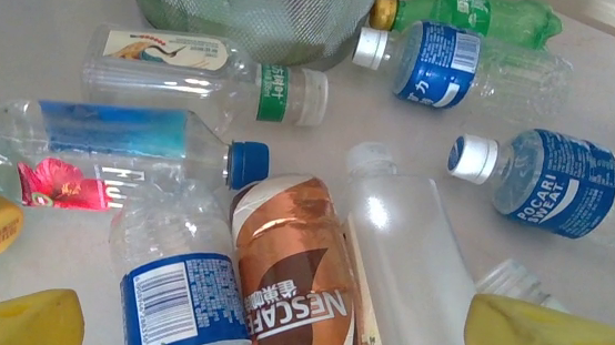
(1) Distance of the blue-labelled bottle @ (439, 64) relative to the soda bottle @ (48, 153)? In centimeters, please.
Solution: 26.7 cm
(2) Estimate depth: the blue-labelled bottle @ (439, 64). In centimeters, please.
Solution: 32.1 cm
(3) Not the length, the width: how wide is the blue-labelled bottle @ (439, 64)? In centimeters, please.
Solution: 5.7 cm
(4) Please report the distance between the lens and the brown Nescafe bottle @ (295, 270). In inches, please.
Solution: 7.9 in
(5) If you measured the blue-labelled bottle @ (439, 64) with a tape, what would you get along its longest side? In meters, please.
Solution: 0.160 m
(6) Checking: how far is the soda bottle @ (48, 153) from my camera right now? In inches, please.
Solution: 9.2 in
